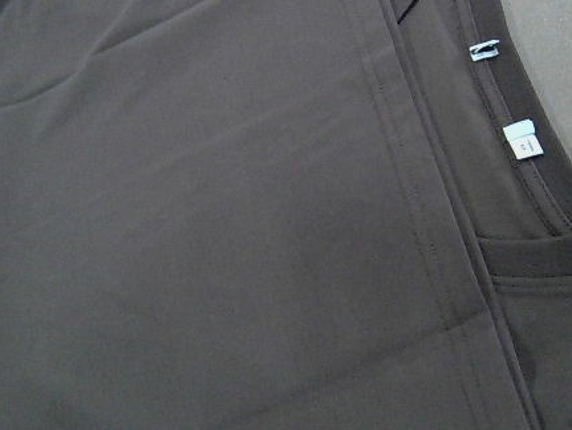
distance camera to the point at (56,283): 394 mm
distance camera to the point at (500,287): 267 mm
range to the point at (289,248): 323 mm
